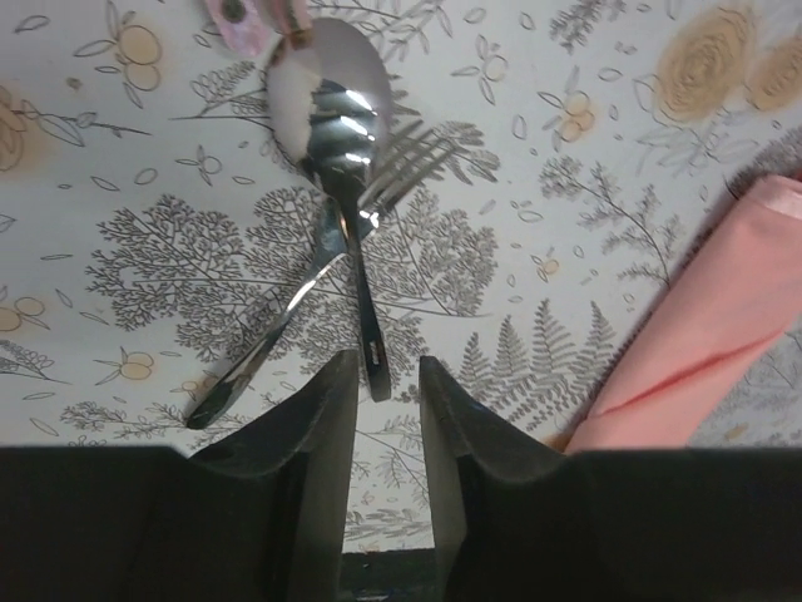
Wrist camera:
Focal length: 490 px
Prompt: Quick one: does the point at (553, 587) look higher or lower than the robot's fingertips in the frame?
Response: lower

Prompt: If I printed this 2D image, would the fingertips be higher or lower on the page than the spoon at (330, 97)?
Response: lower

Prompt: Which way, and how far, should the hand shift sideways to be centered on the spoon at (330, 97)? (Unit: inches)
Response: left: 0.7 in

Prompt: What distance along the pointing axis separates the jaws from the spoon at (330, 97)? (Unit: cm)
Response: about 6.2 cm

